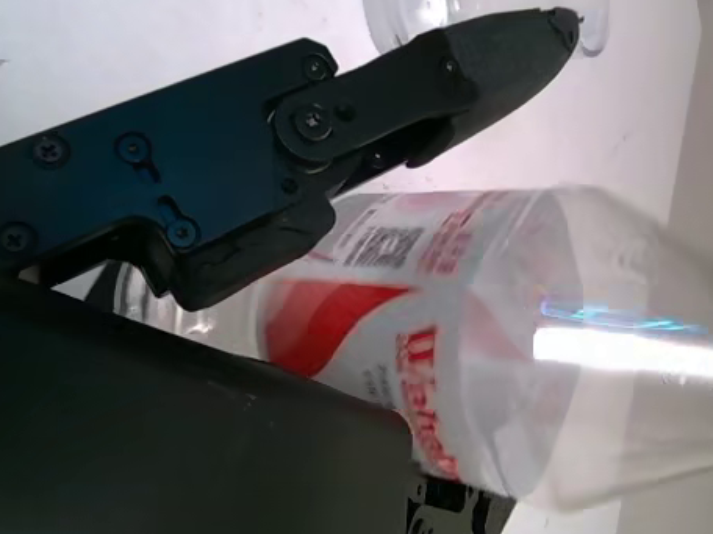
### Tell me how far into the scene pixel (x=399, y=32) sits, measured from the camera.
The distance from the camera to pixel (x=399, y=32) is 10.5 in.

### is pixel (x=388, y=38) nearer to camera compared to pixel (x=685, y=222)
Yes

### Tell me how far it is between pixel (x=388, y=38) and pixel (x=685, y=222).
The distance from pixel (x=388, y=38) to pixel (x=685, y=222) is 28.7 in.

### I'd like to know the distance between pixel (x=399, y=32) and pixel (x=593, y=169).
A straight line from pixel (x=399, y=32) to pixel (x=593, y=169) would be 11.6 in long.

### distance from camera to pixel (x=593, y=169)?
Pixel (x=593, y=169) lies at roughly 19.7 in from the camera.

